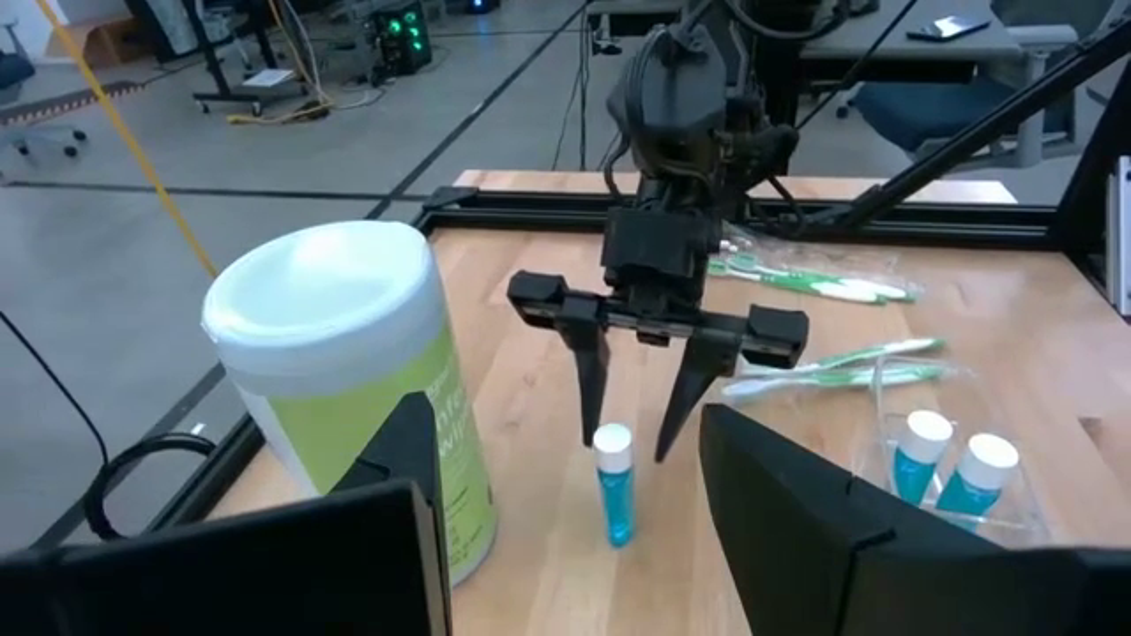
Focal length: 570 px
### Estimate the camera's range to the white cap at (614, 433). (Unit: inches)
13.2in from the camera.

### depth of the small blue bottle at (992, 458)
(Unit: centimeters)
It's 29.4cm away.

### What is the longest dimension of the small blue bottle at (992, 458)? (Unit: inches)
around 1.8in

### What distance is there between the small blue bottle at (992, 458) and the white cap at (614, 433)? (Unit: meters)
My estimate is 0.198m.

